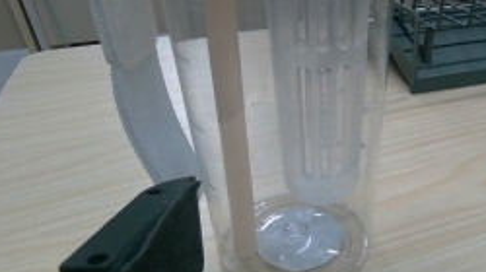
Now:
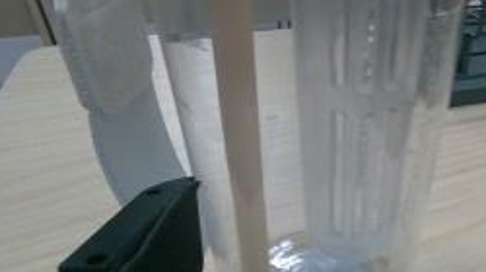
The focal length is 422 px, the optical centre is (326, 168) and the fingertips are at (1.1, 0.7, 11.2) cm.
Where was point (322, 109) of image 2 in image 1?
[290, 67]
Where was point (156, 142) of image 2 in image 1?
[161, 102]
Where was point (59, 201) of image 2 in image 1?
[67, 177]
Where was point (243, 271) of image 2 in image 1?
[233, 221]
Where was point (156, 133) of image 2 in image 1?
[162, 96]
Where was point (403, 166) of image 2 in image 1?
[358, 116]
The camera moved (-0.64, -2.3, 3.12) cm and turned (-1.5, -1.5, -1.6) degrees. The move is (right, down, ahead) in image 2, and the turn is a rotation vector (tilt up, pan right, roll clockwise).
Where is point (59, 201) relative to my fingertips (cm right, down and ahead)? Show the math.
Match in image 1: (67, 177)
Lens distortion: small
With the camera's turn undone = (67, 177) rotated by (1.5, 1.5, 1.6) degrees = (82, 159)
Disparity in y = 159 − 201 = -42 px
Pixels from centre = 159 − 168 = -9 px
Depth = (focal length × move down − pixels from centre × move ahead) ÷ disparity = (422 × (-2.3) − (-9) × 3.12) ÷ (-42) = (-970.6 − (-28.08)) ÷ (-42) = -942.52 ÷ (-42) = 22.4 cm
Right of the camera ≈ -14.3 cm
Down from the camera ≈ 1.8 cm
Offset = (right, down, depth) − fingertips = (-14.3, 1.8, 22.4) − (1.1, 0.7, 11.2) = (-15.4, 1.1, 11.2) cm
Would closing now pinch that exact spot? no
